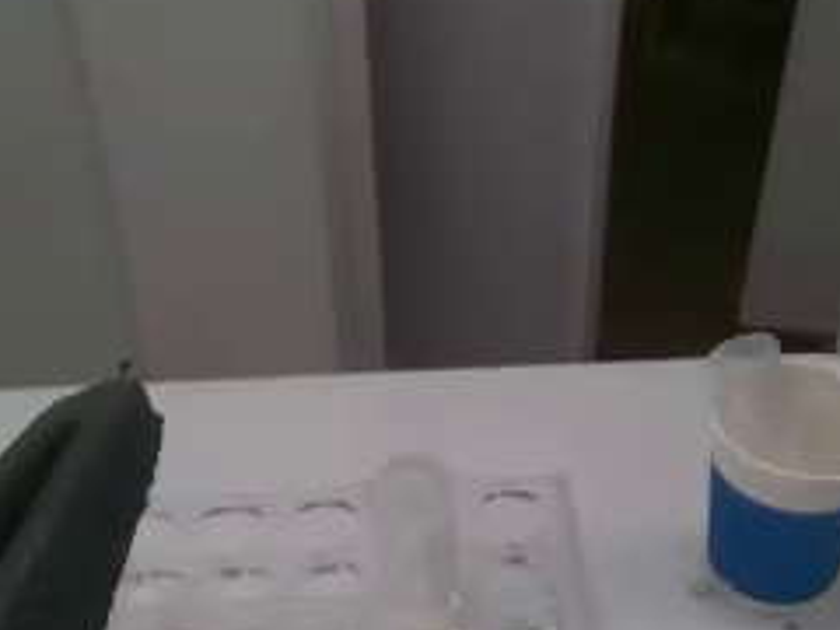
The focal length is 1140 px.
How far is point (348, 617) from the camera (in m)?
0.426
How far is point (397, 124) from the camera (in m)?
1.271
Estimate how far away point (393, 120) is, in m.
1.270
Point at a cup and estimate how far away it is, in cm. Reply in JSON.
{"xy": [806, 428], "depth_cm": 47.0}
